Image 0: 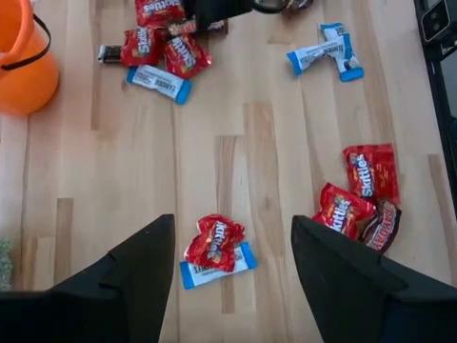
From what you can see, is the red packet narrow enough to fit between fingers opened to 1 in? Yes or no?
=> No.
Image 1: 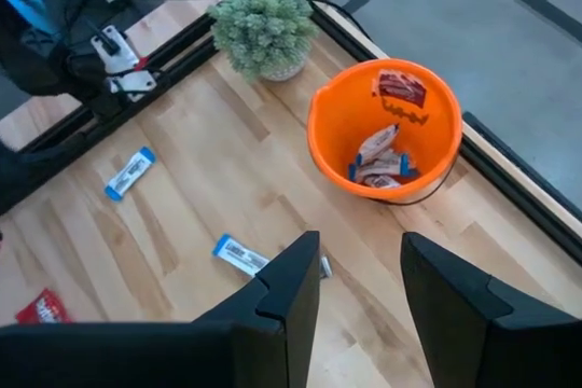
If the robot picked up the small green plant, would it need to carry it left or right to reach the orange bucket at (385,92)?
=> Right.
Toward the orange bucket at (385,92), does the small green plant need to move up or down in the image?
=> Down.
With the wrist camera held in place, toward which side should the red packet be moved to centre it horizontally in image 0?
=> Left.
